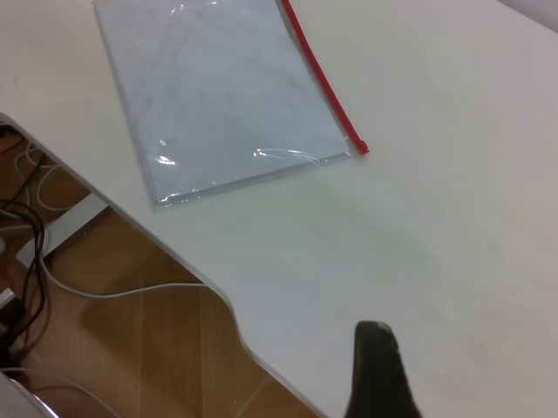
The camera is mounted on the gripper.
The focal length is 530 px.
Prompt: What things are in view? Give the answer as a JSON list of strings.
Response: ["clear plastic pouch", "white table", "cables", "wooden floor", "dark gripper tip"]

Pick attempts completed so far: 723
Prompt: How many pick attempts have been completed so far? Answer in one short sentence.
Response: So far, 723 pick attempts have been completed.

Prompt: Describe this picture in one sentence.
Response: A clear plastic pouch with a red zip edge lies on a white table, with cables and a wooden floor visible below and a dark gripper tip at the bottom edge.

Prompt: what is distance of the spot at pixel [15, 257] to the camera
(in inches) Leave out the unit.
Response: 53.7

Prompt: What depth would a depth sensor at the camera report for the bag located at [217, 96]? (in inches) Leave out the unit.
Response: 24.3

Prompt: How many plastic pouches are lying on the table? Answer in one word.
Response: One

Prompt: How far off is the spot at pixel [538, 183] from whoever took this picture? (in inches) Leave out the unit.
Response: 23.0

